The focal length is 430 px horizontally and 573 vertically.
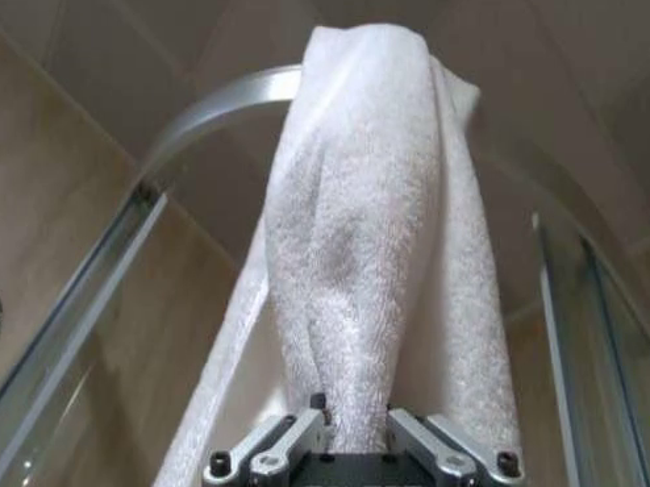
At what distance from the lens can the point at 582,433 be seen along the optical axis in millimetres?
406

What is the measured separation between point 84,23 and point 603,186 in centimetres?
119.5

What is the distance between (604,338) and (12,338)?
101.5 centimetres

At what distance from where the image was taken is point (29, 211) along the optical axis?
3.159ft

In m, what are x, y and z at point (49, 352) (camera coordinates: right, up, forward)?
(-0.320, -0.095, 0.492)

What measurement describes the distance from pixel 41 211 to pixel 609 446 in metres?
1.11

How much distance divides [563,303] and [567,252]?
7.6 centimetres

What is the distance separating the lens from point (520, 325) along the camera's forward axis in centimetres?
109.8

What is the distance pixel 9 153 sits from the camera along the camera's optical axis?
97.9 centimetres

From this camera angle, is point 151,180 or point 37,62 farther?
point 37,62

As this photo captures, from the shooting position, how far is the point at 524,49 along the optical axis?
2.693 feet

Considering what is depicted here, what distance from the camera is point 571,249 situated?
0.56 m

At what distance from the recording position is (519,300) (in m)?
1.09

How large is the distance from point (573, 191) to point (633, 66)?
403 mm

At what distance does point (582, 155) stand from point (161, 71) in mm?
953

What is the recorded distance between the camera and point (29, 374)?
18.79 inches

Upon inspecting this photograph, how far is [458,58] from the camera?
0.85 meters

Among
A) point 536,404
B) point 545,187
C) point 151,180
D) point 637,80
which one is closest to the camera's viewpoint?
point 545,187

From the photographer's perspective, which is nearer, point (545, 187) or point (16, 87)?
point (545, 187)

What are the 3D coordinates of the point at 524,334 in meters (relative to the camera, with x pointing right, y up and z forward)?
(0.507, -0.174, 1.081)

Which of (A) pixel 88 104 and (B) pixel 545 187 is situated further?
(A) pixel 88 104

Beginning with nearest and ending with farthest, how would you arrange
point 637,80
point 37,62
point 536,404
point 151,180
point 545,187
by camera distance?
1. point 545,187
2. point 151,180
3. point 637,80
4. point 536,404
5. point 37,62

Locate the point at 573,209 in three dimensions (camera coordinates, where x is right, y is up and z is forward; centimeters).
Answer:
(31.8, 3.2, 54.8)
